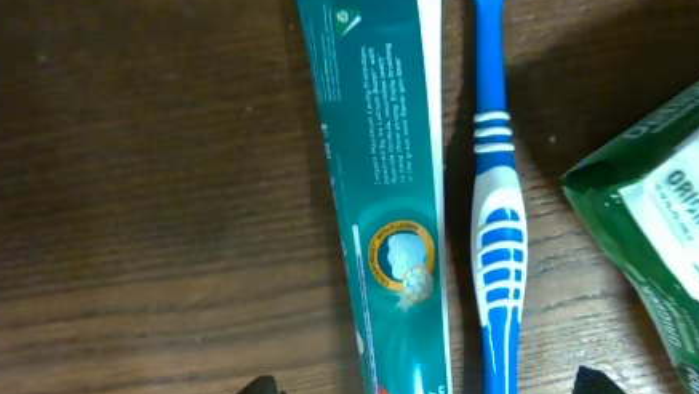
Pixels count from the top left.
> From where the camera is, is the surface at (631, 170) the more distant one compared to the surface at (304, 66)? (yes/no)
no
> what is distance of the surface at (325, 55) to the camera
Answer in centimetres. Round it. Write numbers in words.
eleven centimetres
> Where along the depth axis is the surface at (615, 271), counting from the camera in centimetres? Round it. Write numbers in words.
thirteen centimetres
> What's the depth to the surface at (373, 47) in centimetres? Round it. Write numbers in words.
eleven centimetres
> what is distance of the surface at (242, 152) to the camera
Answer in centimetres. Round it. Write numbers in words.
thirteen centimetres
> Tell me the distance from the camera to the surface at (365, 213). Answer in centimetres. Round it. Write numbers in words.
eleven centimetres
> The surface at (242, 152) is how far from the surface at (373, 47) in centimetres? Round it. Write numbers in words.
four centimetres
